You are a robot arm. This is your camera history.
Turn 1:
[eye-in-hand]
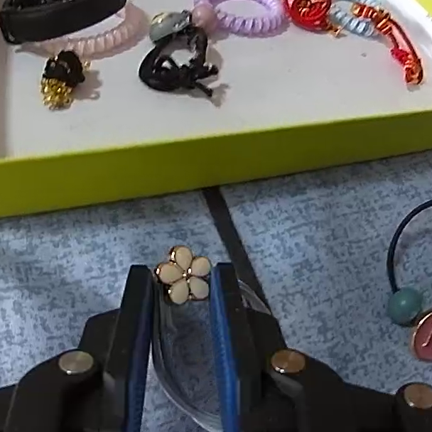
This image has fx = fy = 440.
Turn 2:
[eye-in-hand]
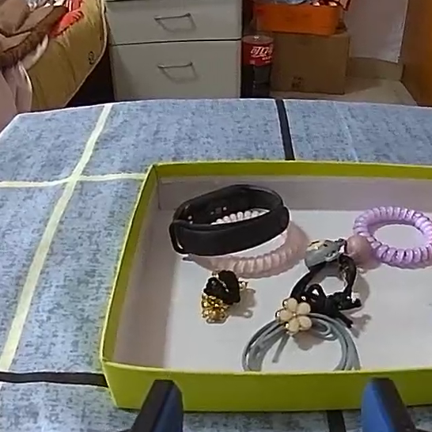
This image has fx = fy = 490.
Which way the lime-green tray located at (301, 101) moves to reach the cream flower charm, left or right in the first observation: left.
